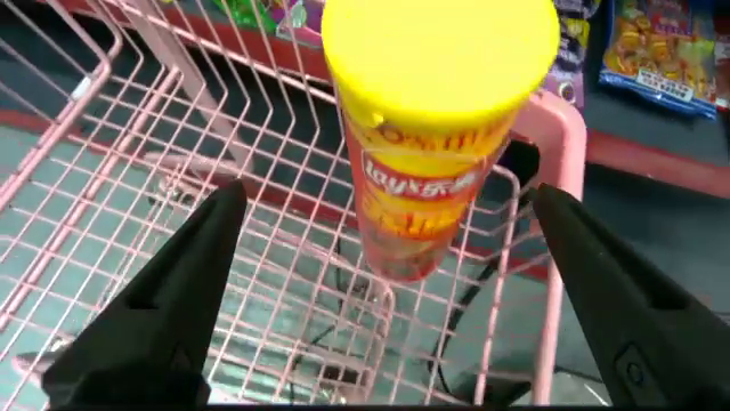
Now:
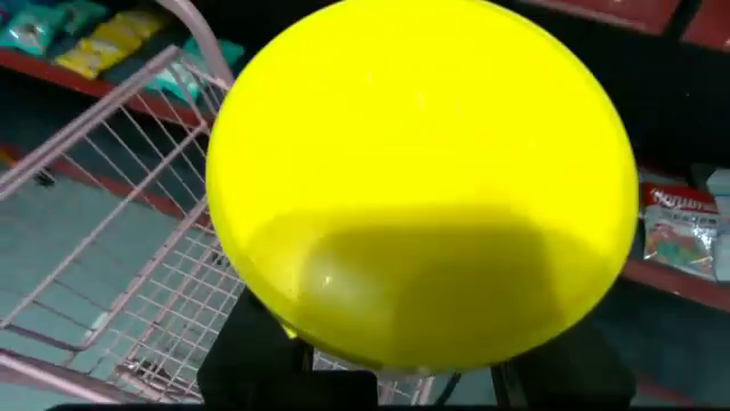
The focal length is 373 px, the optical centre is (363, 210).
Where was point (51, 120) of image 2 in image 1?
out of view
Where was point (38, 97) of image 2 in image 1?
out of view
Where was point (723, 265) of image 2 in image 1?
out of view
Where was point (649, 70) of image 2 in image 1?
out of view
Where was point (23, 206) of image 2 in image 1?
out of view
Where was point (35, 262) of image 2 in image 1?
out of view
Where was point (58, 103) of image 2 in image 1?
out of view
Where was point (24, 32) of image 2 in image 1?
out of view
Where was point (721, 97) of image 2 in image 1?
out of view
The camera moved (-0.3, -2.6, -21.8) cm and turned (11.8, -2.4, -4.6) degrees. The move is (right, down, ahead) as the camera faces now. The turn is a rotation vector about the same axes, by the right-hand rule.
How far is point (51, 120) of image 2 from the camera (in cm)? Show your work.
In image 1: out of view, so can't triangulate
Estimated depth ≈ 118.2 cm
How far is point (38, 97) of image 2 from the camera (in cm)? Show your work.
In image 1: out of view, so can't triangulate
Estimated depth ≈ 121.1 cm
